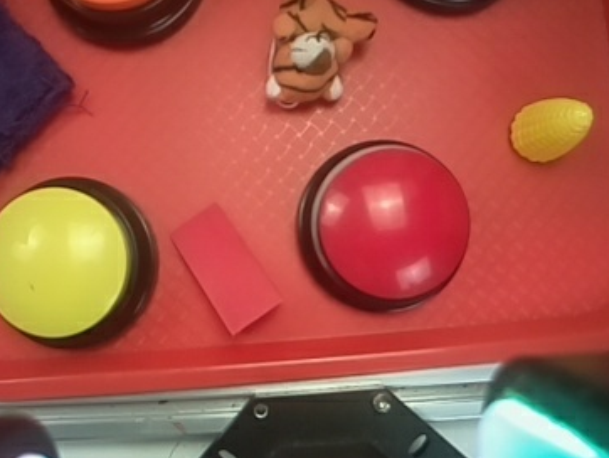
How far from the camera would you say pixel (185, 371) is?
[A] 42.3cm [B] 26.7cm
B
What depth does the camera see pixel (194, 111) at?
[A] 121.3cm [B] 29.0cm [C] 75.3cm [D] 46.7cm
B
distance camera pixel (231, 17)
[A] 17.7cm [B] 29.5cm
B
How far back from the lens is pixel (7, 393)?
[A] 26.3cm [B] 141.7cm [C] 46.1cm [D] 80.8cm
A
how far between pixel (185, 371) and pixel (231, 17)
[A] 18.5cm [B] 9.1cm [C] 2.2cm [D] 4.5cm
A
